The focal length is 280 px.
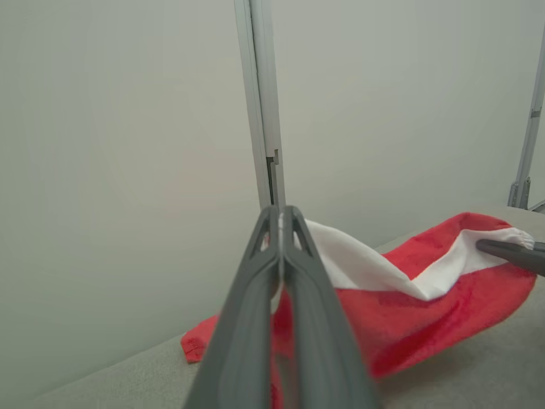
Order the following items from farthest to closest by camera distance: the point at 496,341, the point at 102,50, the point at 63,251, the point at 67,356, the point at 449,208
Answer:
the point at 449,208, the point at 67,356, the point at 63,251, the point at 102,50, the point at 496,341

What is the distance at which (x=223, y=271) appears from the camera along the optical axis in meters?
0.637

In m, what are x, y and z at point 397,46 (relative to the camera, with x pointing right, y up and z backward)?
(0.304, 0.386, -0.647)

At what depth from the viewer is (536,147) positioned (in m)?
1.026

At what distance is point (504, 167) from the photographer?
100.7 cm

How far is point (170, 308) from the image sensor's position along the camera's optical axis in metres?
0.608

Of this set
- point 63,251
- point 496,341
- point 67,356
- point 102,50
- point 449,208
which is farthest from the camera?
point 449,208

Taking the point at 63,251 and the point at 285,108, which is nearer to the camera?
the point at 63,251

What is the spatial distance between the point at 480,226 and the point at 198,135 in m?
0.461

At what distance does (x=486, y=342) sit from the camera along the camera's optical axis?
0.871 ft

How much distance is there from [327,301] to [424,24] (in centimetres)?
84.9

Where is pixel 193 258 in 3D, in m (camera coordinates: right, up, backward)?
(-0.164, -0.112, -0.596)

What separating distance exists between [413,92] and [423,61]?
8.2 cm

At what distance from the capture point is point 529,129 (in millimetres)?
993

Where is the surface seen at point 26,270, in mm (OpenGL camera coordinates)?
(-413, -110, -478)

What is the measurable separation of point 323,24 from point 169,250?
0.560m

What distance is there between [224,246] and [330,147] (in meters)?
0.333

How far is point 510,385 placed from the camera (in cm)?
22.3

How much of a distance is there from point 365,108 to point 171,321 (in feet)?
2.165

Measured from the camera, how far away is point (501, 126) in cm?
92.2

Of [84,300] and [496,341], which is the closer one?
[496,341]

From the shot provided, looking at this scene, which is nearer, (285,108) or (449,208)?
(285,108)

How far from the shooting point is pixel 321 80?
594mm
